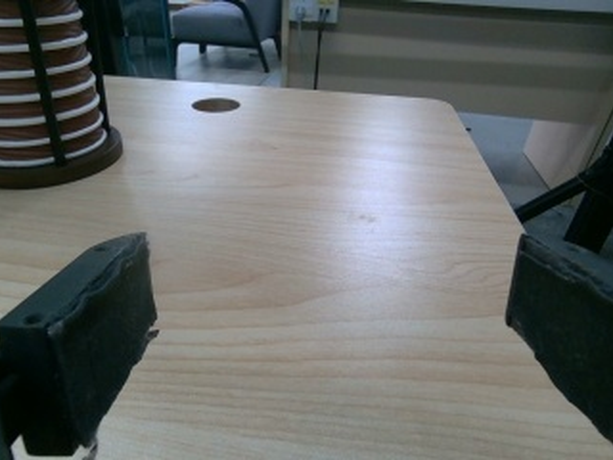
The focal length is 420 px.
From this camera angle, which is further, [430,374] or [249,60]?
[249,60]

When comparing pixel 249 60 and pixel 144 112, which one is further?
pixel 249 60

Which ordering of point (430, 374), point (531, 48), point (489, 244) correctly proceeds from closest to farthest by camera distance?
point (430, 374)
point (489, 244)
point (531, 48)

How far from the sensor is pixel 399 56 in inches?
59.16

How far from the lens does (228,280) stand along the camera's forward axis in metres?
0.201

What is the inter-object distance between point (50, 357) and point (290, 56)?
5.367 feet

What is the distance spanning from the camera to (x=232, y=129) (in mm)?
372

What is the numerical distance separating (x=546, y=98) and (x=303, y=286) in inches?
65.76

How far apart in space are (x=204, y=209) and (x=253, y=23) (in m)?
3.362

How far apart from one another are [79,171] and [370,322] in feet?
0.720

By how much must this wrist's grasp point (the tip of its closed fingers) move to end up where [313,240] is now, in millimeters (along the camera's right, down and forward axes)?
(-2, 0, 121)

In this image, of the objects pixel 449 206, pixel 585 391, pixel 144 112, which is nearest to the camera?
pixel 585 391

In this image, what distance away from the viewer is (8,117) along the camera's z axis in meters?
0.247

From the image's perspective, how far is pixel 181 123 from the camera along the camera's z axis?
378 mm

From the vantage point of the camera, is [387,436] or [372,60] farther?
[372,60]

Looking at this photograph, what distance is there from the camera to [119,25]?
1499mm

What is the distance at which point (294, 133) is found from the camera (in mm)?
371

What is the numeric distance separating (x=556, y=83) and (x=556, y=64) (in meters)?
0.068

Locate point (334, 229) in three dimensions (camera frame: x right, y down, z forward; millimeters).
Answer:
(16, -1, 245)

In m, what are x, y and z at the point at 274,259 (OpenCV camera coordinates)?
(-0.016, 0.015, 0.217)

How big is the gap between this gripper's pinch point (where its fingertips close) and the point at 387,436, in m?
0.072

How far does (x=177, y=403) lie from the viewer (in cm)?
14.5

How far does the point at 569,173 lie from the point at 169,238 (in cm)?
189.9

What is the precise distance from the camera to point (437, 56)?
1.489m

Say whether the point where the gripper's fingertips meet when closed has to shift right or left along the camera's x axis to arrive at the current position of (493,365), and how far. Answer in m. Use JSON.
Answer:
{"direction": "right", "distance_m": 0.069}

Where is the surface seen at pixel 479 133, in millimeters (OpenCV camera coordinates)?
(989, -552, 2393)

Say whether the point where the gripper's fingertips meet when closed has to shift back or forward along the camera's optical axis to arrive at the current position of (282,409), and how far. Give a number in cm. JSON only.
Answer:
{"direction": "forward", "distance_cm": 3.3}
